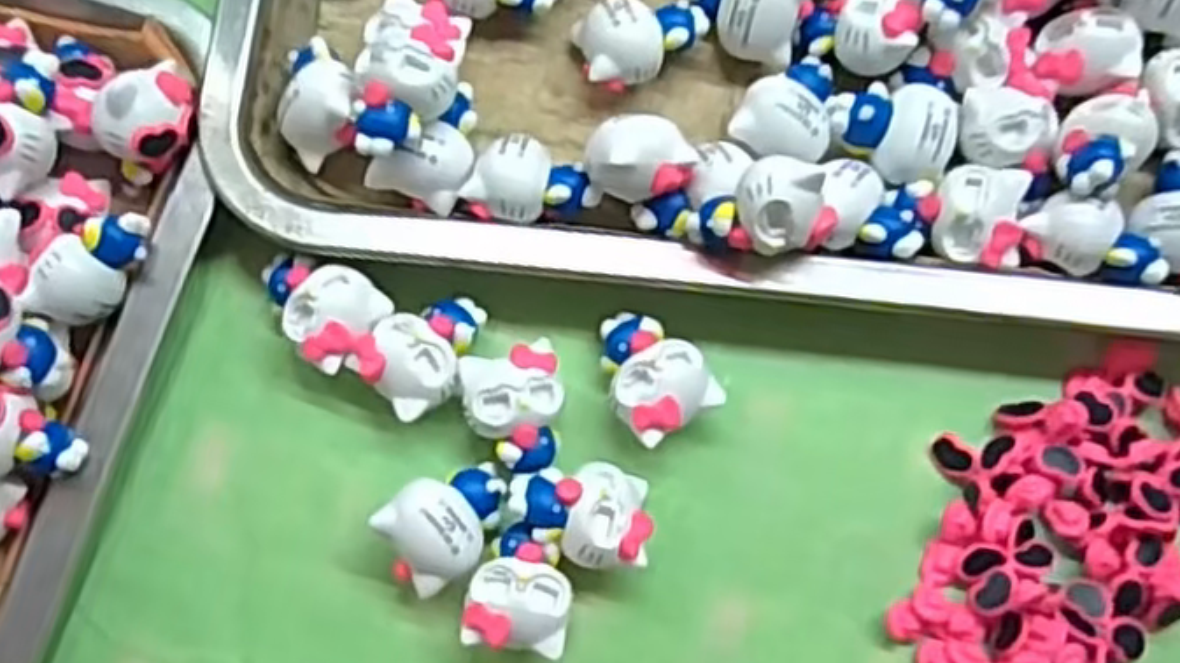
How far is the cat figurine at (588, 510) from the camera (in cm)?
28.2
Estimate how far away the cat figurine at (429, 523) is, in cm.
28.2
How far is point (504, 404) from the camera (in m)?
0.279
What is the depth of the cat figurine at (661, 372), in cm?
29.1
